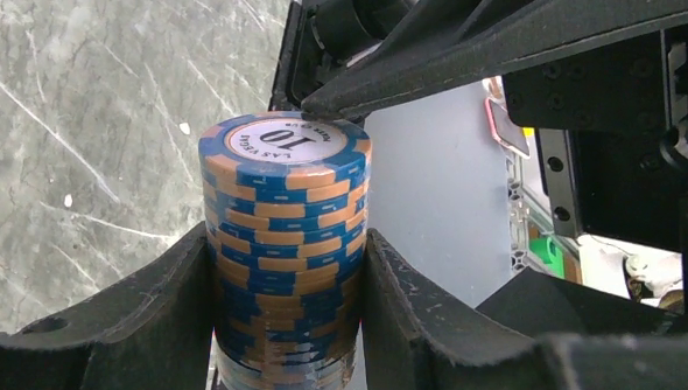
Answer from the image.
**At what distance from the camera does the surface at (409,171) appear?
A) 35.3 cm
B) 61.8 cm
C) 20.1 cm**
B

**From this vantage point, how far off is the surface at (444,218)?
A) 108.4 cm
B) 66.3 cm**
B

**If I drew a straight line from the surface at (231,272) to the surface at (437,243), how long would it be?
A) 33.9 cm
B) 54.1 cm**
B

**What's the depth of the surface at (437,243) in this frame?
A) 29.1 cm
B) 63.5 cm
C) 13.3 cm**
B

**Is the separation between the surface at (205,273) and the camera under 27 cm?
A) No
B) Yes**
B

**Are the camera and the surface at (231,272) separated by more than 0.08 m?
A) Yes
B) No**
A

